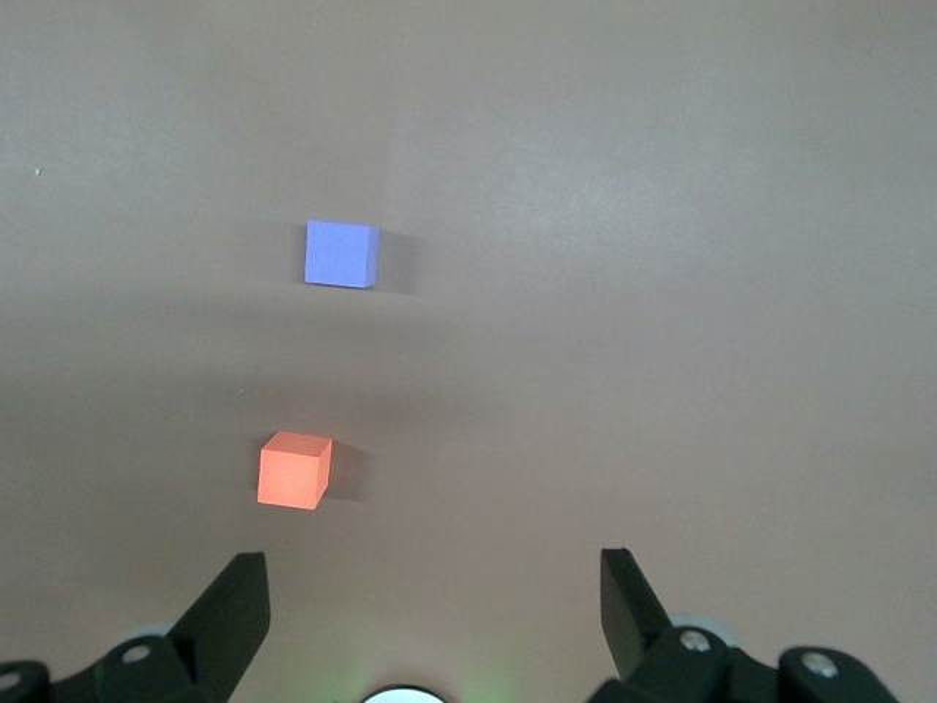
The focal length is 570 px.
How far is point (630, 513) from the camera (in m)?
0.66
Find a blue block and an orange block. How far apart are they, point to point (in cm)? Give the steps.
Blue block: pixel (340, 249), depth ~ 55.4 cm
Orange block: pixel (295, 460), depth ~ 59.9 cm
Gap in the image plane ~ 22.3 cm
Depth gap = 59.9 - 55.4 = 4.5 cm
Distance = sqrt(gap in the image plane**2 + depth gap**2) = sqrt(22.3**2 + 4.5**2) = 22.7 cm
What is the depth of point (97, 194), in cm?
60.3
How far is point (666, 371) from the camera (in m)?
0.63
